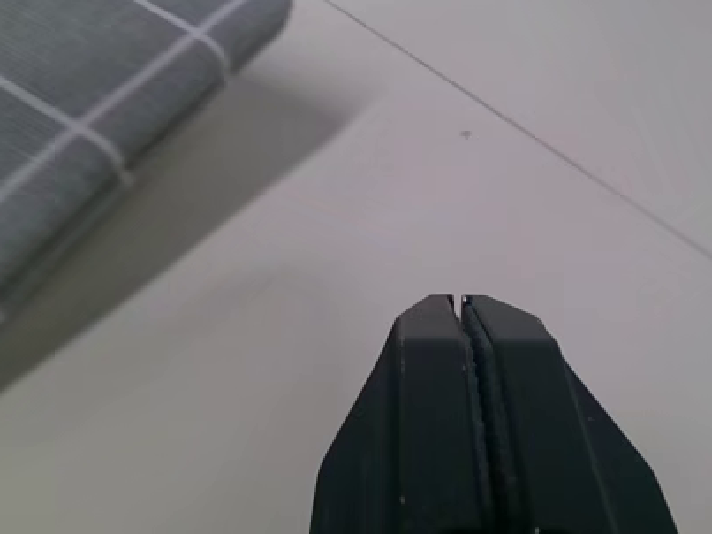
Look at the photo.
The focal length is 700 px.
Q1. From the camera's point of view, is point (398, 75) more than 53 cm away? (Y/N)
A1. N

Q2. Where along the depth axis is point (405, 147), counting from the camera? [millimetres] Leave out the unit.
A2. 196

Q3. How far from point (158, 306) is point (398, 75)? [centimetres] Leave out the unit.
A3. 12.1

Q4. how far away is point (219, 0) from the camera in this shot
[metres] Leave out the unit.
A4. 0.170

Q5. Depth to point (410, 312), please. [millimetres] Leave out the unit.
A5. 84

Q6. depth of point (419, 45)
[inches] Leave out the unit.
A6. 9.6

